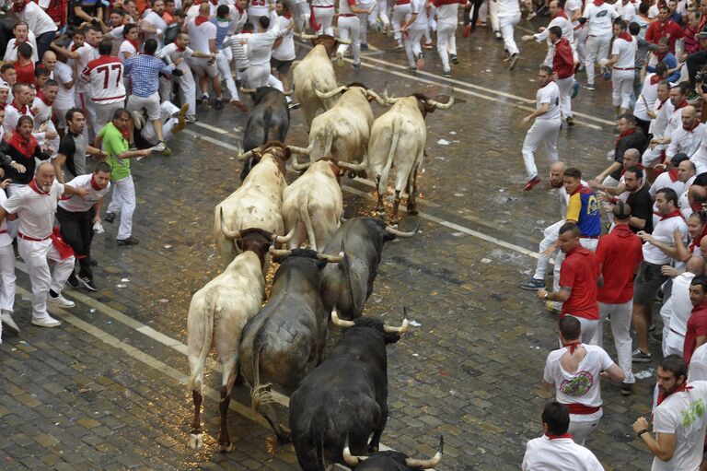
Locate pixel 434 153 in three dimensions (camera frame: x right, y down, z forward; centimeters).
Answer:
(153, -156, 1944)

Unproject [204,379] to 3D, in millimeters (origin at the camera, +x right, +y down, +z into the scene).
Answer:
(-1760, 1700, 12109)

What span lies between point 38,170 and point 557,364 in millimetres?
6697

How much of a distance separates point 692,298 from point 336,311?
3.99 metres

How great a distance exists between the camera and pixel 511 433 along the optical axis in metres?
11.3

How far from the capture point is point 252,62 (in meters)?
20.1

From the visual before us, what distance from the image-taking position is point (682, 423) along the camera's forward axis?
9.02 meters

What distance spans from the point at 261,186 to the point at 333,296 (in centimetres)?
238

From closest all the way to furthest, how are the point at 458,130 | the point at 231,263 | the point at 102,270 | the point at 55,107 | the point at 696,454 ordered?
the point at 696,454 < the point at 231,263 < the point at 102,270 < the point at 55,107 < the point at 458,130

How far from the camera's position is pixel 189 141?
1961 cm

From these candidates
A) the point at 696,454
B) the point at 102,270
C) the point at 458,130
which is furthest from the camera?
the point at 458,130

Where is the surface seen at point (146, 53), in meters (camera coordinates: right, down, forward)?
(-3.71, -3.26, 18.38)

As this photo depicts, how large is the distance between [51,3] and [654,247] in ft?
43.1

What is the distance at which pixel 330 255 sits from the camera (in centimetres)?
1222

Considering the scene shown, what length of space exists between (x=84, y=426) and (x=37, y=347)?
2.00 metres

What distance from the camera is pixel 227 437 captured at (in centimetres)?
1074

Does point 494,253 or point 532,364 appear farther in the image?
point 494,253

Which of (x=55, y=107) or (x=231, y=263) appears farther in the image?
(x=55, y=107)

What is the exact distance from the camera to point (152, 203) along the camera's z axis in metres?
16.9

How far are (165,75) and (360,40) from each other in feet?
23.5

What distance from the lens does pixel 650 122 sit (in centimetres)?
1858

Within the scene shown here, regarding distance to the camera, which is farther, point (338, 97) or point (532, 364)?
point (338, 97)

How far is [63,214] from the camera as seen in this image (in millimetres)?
13766
